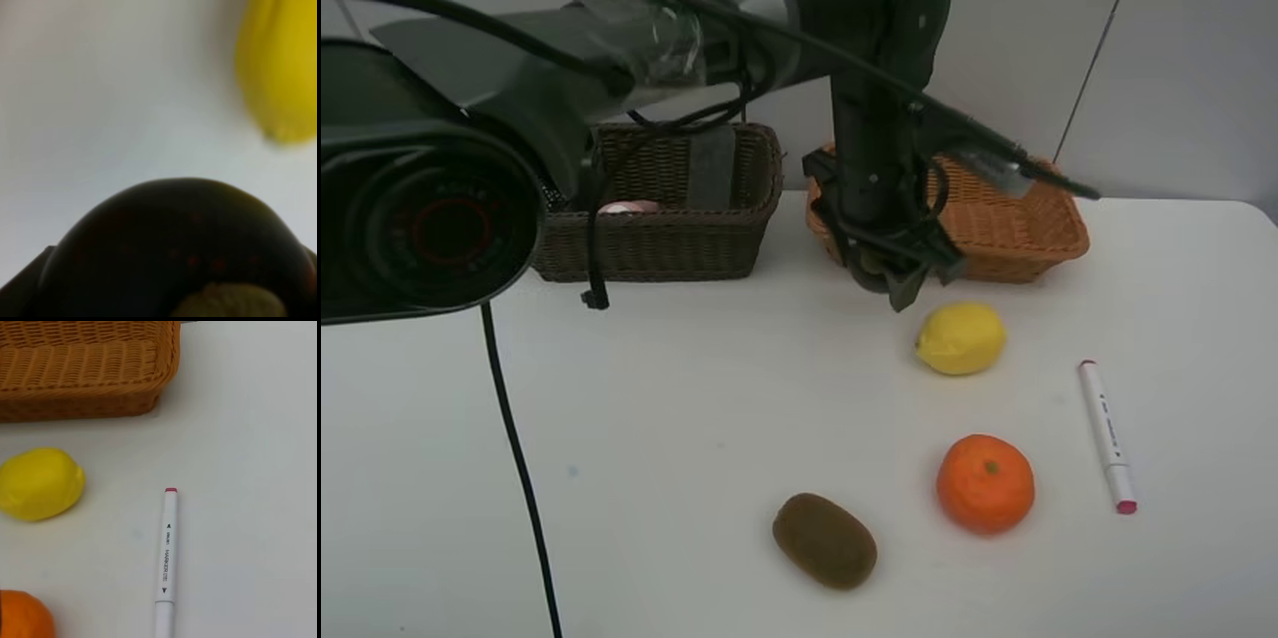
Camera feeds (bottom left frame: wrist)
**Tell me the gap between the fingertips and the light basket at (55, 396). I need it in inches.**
approx 16.1 in

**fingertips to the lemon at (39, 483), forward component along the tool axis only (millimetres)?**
293 mm along the approach axis.

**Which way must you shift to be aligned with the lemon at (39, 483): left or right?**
Left, I think.

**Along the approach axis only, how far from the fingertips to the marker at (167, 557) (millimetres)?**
I'd say 250 mm.

